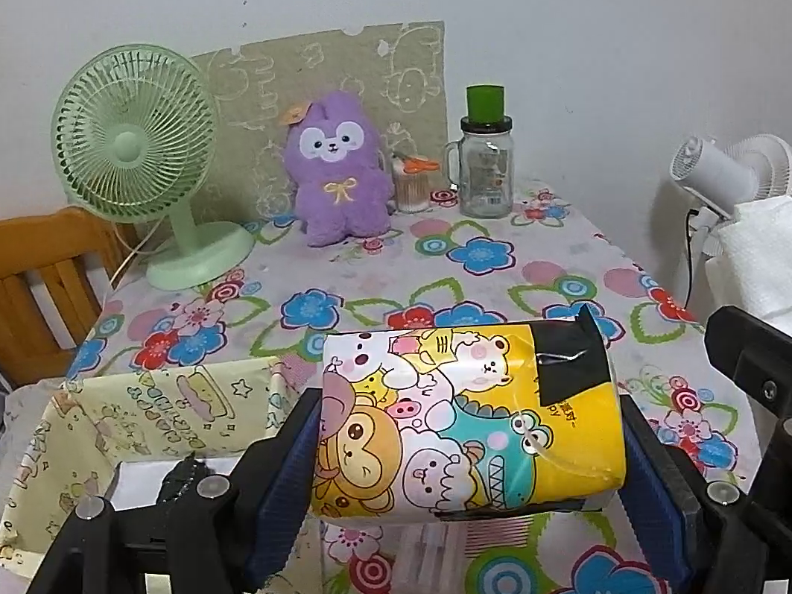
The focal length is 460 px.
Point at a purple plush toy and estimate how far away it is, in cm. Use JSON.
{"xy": [334, 174], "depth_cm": 59.2}
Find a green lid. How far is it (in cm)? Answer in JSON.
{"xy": [486, 105], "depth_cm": 59.1}
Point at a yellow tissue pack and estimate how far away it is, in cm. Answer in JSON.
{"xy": [468, 419], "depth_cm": 9.9}
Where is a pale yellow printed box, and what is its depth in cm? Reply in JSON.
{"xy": [88, 427], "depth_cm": 25.2}
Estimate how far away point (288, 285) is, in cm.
53.4
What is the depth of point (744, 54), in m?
0.791
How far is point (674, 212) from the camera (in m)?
0.954
